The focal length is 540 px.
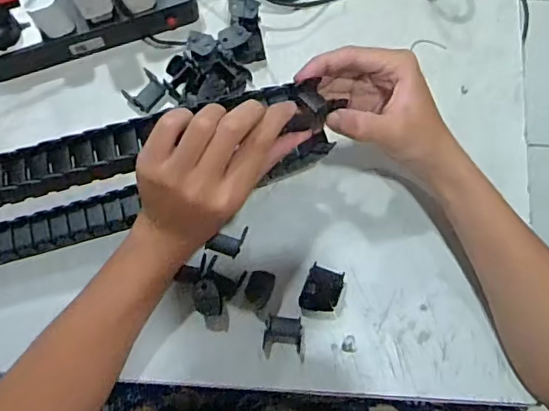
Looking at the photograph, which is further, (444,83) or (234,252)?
(444,83)

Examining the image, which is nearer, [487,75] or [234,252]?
[234,252]

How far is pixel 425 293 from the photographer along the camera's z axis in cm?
46.1

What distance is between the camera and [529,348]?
0.422 metres

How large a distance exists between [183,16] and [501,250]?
1.124 ft

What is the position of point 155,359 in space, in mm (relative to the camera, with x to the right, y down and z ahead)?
(-98, 127, 443)

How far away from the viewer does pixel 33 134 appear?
48.9 cm

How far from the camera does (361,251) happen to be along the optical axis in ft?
1.522

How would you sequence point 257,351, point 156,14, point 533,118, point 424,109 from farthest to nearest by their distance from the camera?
point 533,118 → point 156,14 → point 257,351 → point 424,109

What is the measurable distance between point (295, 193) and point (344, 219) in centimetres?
4.9

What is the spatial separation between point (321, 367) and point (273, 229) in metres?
0.123

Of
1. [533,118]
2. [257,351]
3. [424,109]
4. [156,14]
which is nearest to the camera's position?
[424,109]

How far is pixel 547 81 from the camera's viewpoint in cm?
146.4

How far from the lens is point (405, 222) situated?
1.545 ft

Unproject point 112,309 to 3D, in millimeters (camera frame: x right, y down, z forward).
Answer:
(-120, 77, 396)

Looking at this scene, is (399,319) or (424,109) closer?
(424,109)

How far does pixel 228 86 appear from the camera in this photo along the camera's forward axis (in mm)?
481

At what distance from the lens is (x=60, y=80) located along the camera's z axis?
0.502 meters

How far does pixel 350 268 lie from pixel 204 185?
0.181 m

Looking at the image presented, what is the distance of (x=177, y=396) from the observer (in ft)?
2.206

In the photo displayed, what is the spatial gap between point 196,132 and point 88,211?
0.598 ft

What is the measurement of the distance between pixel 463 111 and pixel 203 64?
24.5 cm

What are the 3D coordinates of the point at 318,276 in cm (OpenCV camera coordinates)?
(3.6, 5.9, 44.5)
